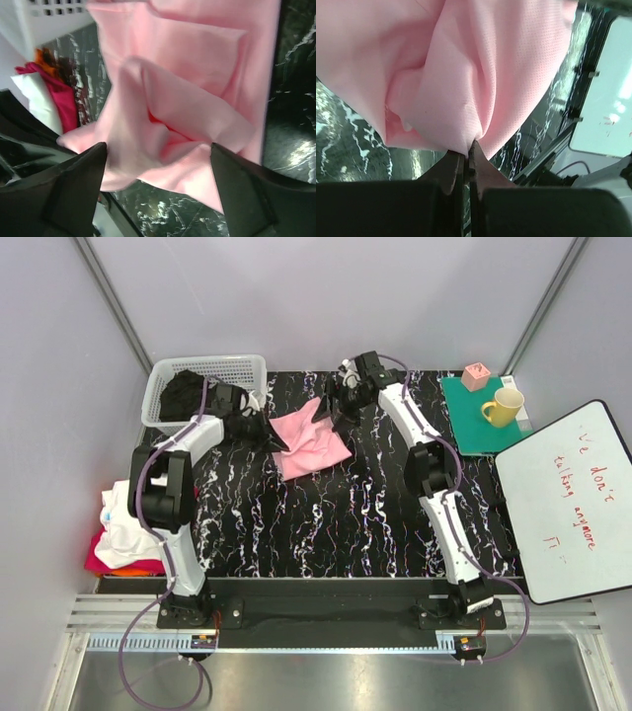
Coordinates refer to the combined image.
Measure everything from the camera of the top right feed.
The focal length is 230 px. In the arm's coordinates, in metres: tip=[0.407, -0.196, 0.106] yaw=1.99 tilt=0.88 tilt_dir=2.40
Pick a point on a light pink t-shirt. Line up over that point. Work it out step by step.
Light pink t-shirt: at (476, 58)
Going straight down, the gripper lands at: (388, 96)
Gap right in the picture: about 0.016 m
Gap up in the picture: about 0.051 m
Picture right, in the arm's axes = (cos(yaw), sin(yaw)) = (cos(1.99), sin(1.99)) = (-0.407, 0.913)
Picture up, in the arm's axes = (-sin(yaw), cos(yaw)) = (-0.913, -0.407)
Move = gap right * picture right + gap up * picture up = 0.016 * (-0.407, 0.913) + 0.051 * (-0.913, -0.407) = (-0.053, -0.006) m
Target = tip + move = (0.407, -0.196) + (-0.053, -0.006) = (0.354, -0.202) m
Length of the move = sqrt((-0.053)^2 + (-0.006)^2) = 0.053 m
Lined up already (within 0.02 m)? 0.053 >= 0.02, so no
